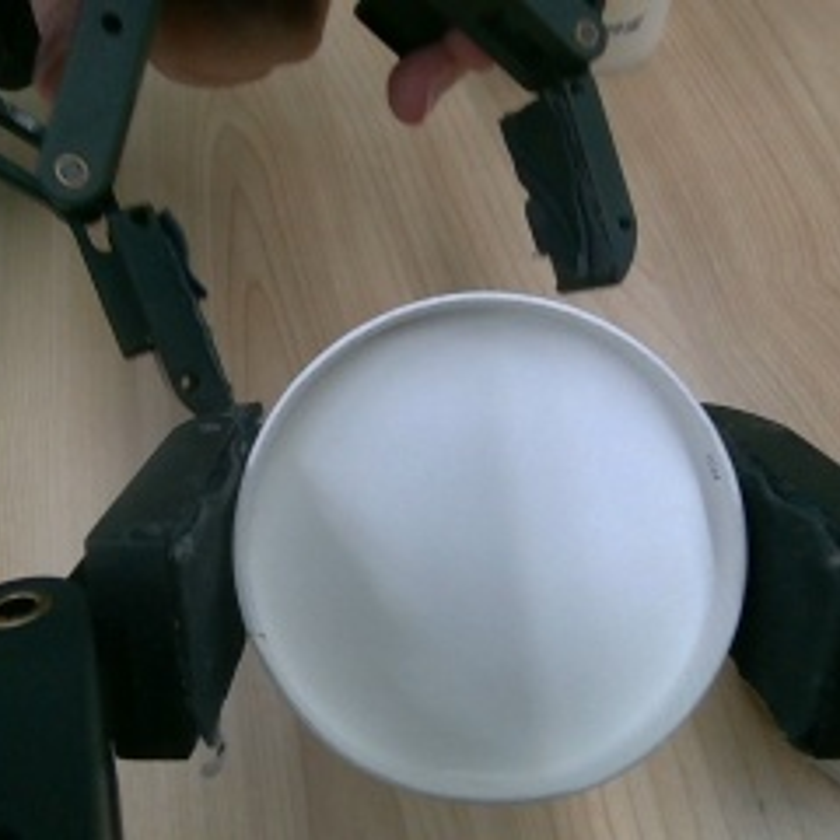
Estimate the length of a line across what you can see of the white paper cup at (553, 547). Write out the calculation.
True size ≈ 5.3 cm
Edge pixels: (236, 547), (743, 547)
Size in the image = 743 - 236 = 507 px
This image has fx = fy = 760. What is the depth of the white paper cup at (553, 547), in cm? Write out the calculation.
Depth = focal length × true size / size in the image = 760 × 5.3 / 507 = 7.9 cm
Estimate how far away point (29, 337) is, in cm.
28.2
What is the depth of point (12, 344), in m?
0.283
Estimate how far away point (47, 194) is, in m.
0.118
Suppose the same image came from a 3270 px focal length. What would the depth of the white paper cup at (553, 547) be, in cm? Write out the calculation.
Depth = focal length × true size / size in the image = 3270 × 5.3 / 507 = 34.2 cm
